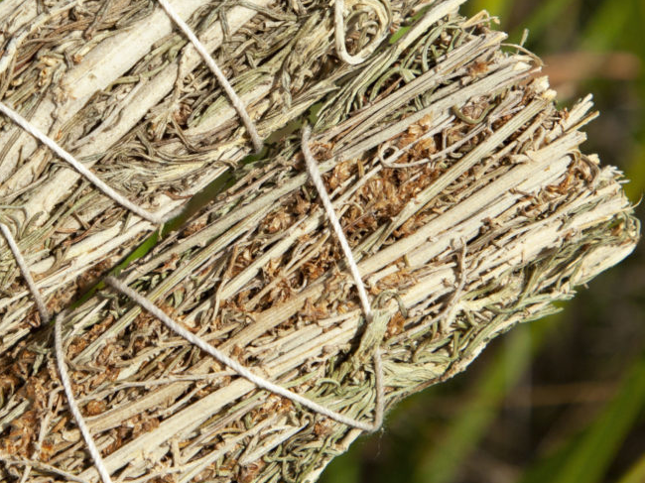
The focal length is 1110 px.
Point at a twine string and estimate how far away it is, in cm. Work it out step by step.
Position in the image: (352, 267)
Endpoints: (308, 124), (379, 427)
Apparent size = √((379 - 308)² + (427 - 124)²) = 311 px
True size ≈ 3.6 cm
Depth = focal length × true size / apparent size = 1110 × 3.6 / 311 = 12.8 cm
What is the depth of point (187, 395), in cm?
13.0
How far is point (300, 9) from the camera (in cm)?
13.0
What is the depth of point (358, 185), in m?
0.129
